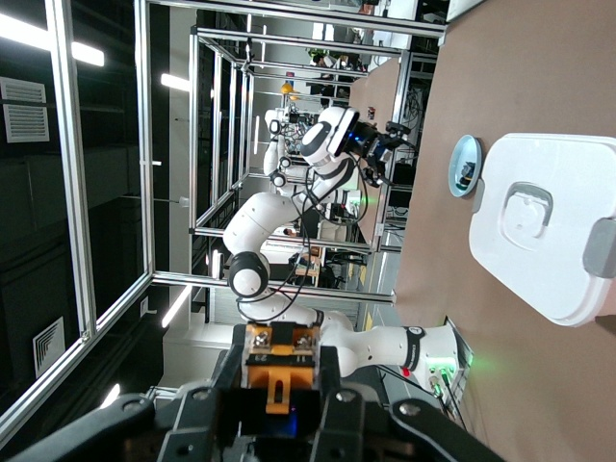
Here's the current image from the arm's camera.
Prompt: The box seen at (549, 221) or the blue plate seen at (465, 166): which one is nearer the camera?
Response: the box

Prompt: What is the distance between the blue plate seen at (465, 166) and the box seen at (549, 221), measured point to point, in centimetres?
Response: 61.4cm

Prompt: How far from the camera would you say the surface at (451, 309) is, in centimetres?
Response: 114.9cm

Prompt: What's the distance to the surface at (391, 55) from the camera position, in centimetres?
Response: 217.2cm

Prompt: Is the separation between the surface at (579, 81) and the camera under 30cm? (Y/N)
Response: N

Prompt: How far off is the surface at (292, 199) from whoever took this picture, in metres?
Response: 0.994m

